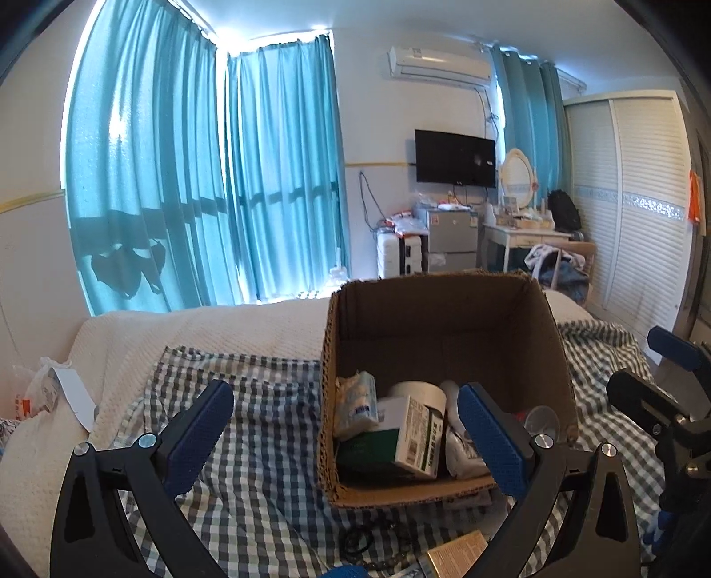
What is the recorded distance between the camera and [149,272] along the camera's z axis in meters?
0.923

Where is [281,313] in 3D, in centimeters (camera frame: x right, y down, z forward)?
(-14.1, 2.0, 59.2)

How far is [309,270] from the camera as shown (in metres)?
2.304

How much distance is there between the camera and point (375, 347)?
16.29 inches

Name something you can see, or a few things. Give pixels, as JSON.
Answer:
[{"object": "dark cord", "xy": [360, 538]}, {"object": "small gold-edged box", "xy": [458, 551]}]

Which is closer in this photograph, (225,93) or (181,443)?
(181,443)

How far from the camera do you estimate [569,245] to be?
1.232 meters

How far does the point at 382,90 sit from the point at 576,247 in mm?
1796

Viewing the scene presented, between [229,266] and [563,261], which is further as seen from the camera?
[229,266]

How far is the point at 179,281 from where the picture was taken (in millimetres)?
1196

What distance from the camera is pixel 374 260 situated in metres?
2.205

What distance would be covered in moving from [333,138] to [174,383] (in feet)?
6.716

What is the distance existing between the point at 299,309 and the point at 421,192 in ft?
5.793

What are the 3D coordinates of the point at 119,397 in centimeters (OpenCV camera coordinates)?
(-36.0, 14.8, 30.6)

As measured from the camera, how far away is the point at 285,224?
214.5 centimetres

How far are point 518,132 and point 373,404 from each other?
264.4cm

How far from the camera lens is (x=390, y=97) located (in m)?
1.670

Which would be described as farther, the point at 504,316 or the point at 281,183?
the point at 281,183
